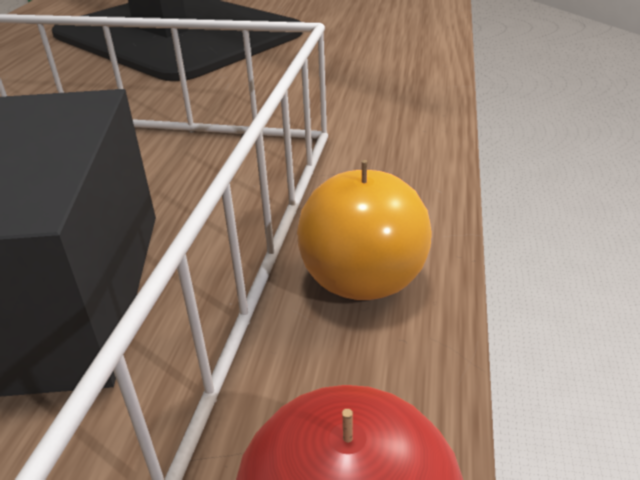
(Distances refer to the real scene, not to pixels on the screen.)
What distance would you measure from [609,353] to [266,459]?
3.783ft

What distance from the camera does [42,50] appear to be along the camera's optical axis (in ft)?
1.94

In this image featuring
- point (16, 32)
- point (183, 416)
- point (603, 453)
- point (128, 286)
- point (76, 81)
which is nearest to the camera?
point (183, 416)

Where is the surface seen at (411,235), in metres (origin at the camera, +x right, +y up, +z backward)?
(0.039, 0.002, -0.259)

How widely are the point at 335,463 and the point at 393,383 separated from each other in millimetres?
100

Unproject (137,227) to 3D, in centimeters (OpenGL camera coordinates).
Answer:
(-9.1, 0.6, -30.8)

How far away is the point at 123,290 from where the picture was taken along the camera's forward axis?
27.5cm

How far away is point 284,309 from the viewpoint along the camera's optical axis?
28.6 centimetres

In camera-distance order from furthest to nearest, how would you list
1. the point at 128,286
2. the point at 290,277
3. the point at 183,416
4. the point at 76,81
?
the point at 76,81 → the point at 290,277 → the point at 128,286 → the point at 183,416

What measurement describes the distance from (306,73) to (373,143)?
0.09 m

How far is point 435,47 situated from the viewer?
0.56 m

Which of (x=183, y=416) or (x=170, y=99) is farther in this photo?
(x=170, y=99)

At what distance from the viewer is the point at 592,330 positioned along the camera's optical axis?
3.955 feet

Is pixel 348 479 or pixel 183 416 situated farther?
pixel 183 416

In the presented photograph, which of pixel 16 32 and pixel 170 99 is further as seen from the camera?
pixel 16 32

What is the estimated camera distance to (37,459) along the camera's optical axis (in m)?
0.14

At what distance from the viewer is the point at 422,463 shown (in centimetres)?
15.6

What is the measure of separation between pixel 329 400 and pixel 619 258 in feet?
4.54

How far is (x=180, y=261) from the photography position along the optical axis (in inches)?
7.71

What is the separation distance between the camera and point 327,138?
423 millimetres

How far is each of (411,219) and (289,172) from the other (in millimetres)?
95

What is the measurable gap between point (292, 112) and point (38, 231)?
0.28 meters

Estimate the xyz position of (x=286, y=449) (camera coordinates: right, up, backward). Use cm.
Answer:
(-0.9, -5.4, -15.9)
